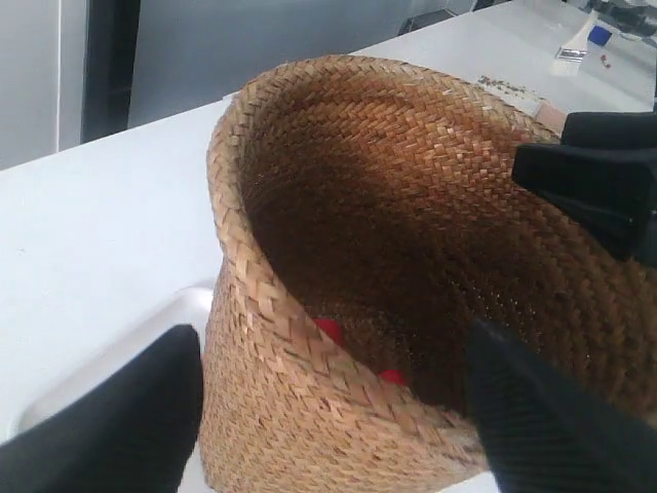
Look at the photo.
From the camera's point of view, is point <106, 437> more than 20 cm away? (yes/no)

no

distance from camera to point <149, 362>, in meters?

Approximately 0.097 m.

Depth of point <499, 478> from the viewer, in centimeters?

About 10.3 cm.

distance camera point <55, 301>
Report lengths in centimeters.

I'd say 41.2 cm.

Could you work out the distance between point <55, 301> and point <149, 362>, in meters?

Just about 0.367 m.

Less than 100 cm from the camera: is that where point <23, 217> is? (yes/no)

yes

